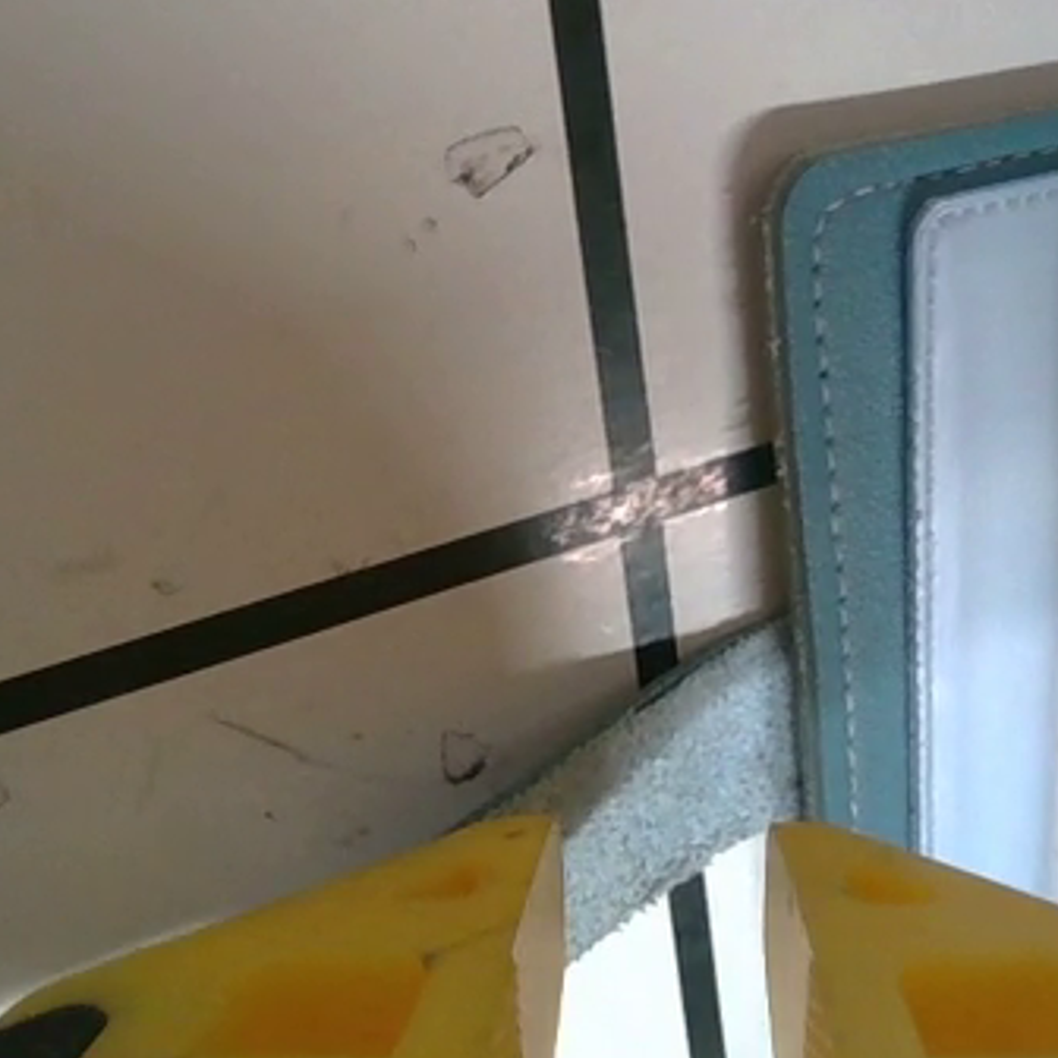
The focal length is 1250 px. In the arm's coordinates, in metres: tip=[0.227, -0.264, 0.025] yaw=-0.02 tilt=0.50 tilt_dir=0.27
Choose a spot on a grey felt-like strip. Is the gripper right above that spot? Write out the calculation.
Grey felt-like strip: pixel (653, 766)
Where the gripper would land: (580, 776)
Gap right in the image ~ 0.006 m
Gap up in the image ~ -0.001 m
Image right, in the arm's axes = (cos(yaw), sin(yaw)) = (cos(-0.02), sin(-0.02)) = (1.000, -0.020)
Image up, in the arm's axes = (-sin(yaw), cos(yaw)) = (0.020, 1.000)
Move = gap right * image right + gap up * image up = 0.006 * (1.000, -0.020) + (-0.001) * (0.020, 1.000) = (0.006, -0.001) m
Target = tip + move = (0.227, -0.264) + (0.006, -0.001) = (0.233, -0.265) m
Length of the move = sqrt(0.006**2 + (-0.001)**2) = 0.006 m
Lined up (within 0.02 m)? 0.006 < 0.02, so yes
